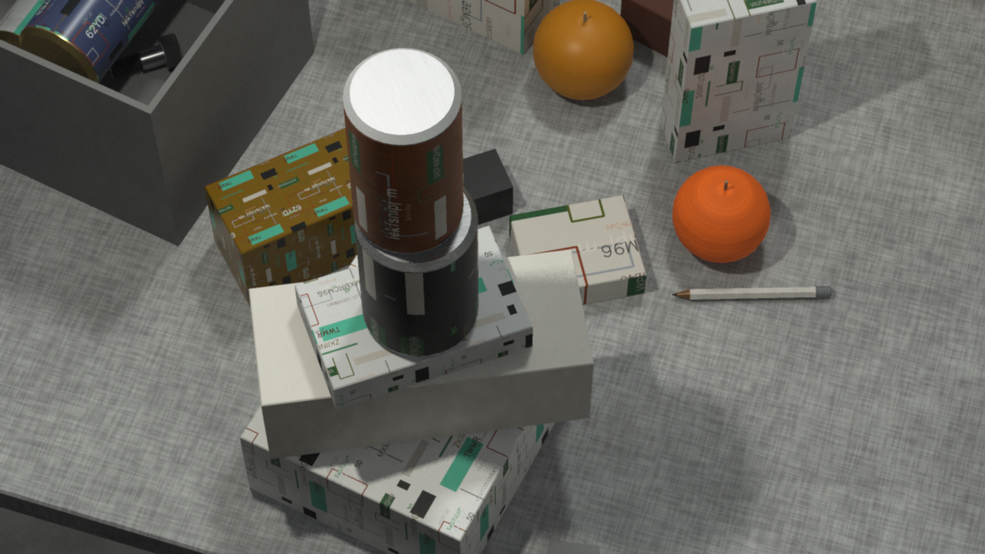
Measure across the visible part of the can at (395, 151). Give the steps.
Physical size ≈ 6.5 cm
Opposite edges: (348, 156), (462, 145)
Size in pixels = √((462 - 348)² + (156 - 145)²) = 115 px
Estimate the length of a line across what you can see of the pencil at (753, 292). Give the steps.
Physical size ≈ 11.5 cm
Opposite edges: (672, 293), (831, 292)
Size in pixels = √((831 - 672)² + (293 - 292)²) = 159 px
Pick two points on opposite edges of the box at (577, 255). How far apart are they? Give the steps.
Physical size ≈ 7.5 cm
Opposite edges: (568, 204), (586, 303)
Size in pixels = √((586 - 568)² + (303 - 204)²) = 101 px
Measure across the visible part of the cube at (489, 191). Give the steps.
Physical size ≈ 5.0 cm
Opposite edges: (477, 154), (498, 217)
Size in pixels = √((498 - 477)² + (217 - 154)²) = 66 px
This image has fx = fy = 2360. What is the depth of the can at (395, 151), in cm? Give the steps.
Depth = focal length × physical size / size in pixels = 2360 × 6.5 / 115 = 133.4 cm
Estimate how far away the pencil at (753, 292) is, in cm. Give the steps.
Depth = focal length × physical size / size in pixels = 2360 × 11.5 / 159 = 170.7 cm
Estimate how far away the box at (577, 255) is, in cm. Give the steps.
Depth = focal length × physical size / size in pixels = 2360 × 7.5 / 101 = 175.2 cm
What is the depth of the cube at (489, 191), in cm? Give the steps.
Depth = focal length × physical size / size in pixels = 2360 × 5.0 / 66 = 178.8 cm
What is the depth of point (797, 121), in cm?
180.0
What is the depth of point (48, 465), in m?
1.648
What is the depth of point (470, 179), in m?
1.729
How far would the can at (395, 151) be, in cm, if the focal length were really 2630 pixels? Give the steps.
Depth = focal length × physical size / size in pixels = 2630 × 6.5 / 115 = 148.7 cm
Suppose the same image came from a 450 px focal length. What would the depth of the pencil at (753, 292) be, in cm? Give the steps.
Depth = focal length × physical size / size in pixels = 450 × 11.5 / 159 = 32.5 cm
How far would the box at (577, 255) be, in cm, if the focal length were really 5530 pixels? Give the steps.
Depth = focal length × physical size / size in pixels = 5530 × 7.5 / 101 = 410.6 cm
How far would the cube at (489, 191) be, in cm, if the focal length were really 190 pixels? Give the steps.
Depth = focal length × physical size / size in pixels = 190 × 5.0 / 66 = 14.4 cm
